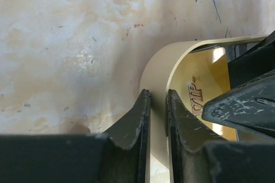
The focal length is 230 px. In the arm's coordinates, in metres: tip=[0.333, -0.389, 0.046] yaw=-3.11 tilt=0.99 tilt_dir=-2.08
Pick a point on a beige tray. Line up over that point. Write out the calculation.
Beige tray: at (165, 58)
Going straight down, the gripper lands at: (160, 95)
Gap right in the image ≈ 0.007 m
Gap up in the image ≈ 0.024 m
Image right, in the arm's axes = (cos(yaw), sin(yaw)) = (cos(-3.11), sin(-3.11)) = (-1.000, -0.032)
Image up, in the arm's axes = (-sin(yaw), cos(yaw)) = (0.032, -1.000)
Move = gap right * image right + gap up * image up = 0.007 * (-1.000, -0.032) + 0.024 * (0.032, -1.000) = (-0.006, -0.024) m
Target = tip + move = (0.333, -0.389) + (-0.006, -0.024) = (0.327, -0.413) m
Length of the move = sqrt((-0.006)^2 + (-0.024)^2) = 0.025 m
Lined up already (within 0.02 m)? 0.025 >= 0.02, so no
